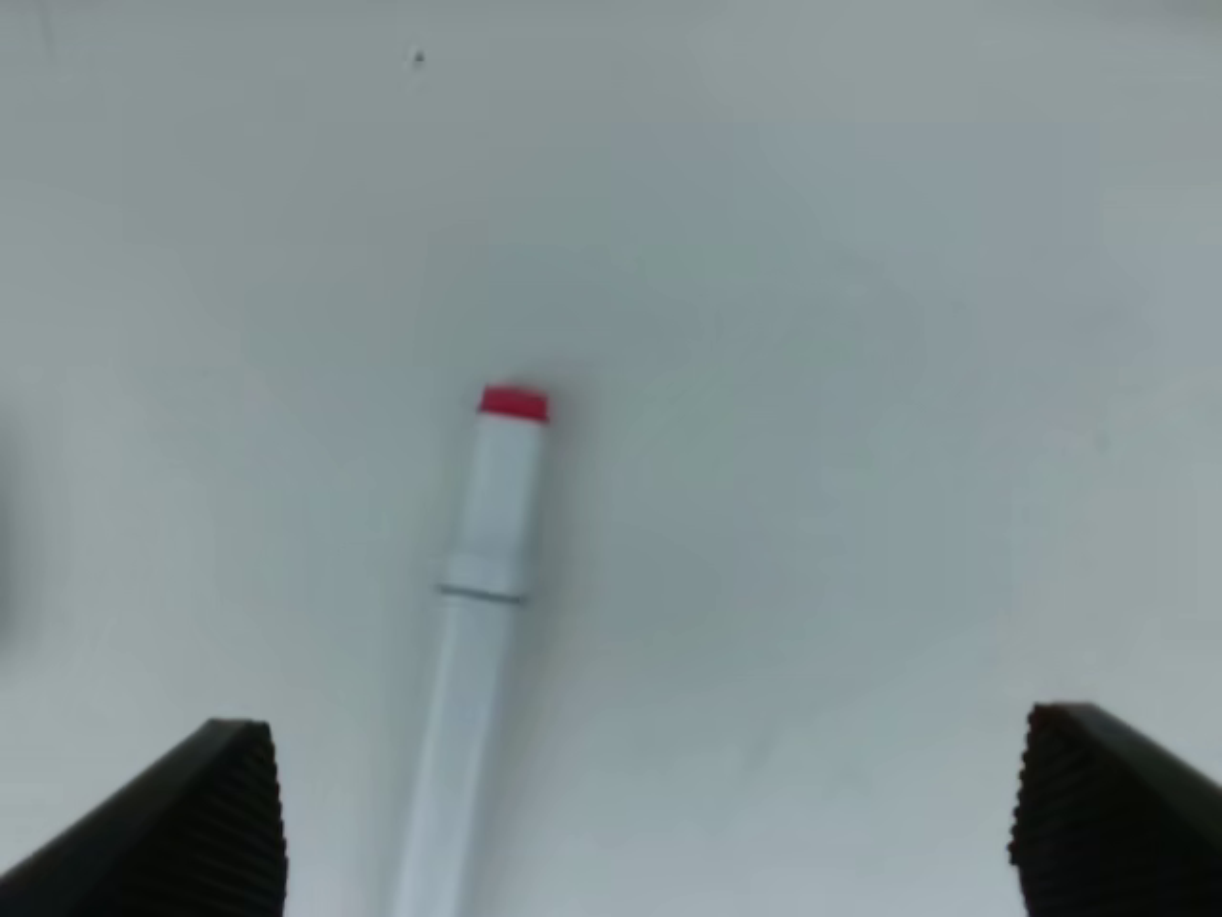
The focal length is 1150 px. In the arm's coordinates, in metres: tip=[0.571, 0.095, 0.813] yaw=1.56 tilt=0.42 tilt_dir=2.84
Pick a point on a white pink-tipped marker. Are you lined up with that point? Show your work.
White pink-tipped marker: pixel (487, 610)
Where the gripper would land: (579, 630)
Gap right in the image ≈ -0.017 m
Gap up in the image ≈ 0.006 m
Image right, in the arm's axes = (cos(yaw), sin(yaw)) = (cos(1.56), sin(1.56)) = (0.011, 1.000)
Image up, in the arm's axes = (-sin(yaw), cos(yaw)) = (-1.000, 0.011)
Move = gap right × image right + gap up × image up = -0.017 × (0.011, 1.000) + 0.006 × (-1.000, 0.011) = (-0.006, -0.017) m
New position = tip + move = (0.571, 0.095) + (-0.006, -0.017) = (0.565, 0.078) m
Distance to move = √((-0.006)² + (-0.017)²) = 0.018 m
Lined up (within 0.02 m)? 0.018 < 0.02, so yes
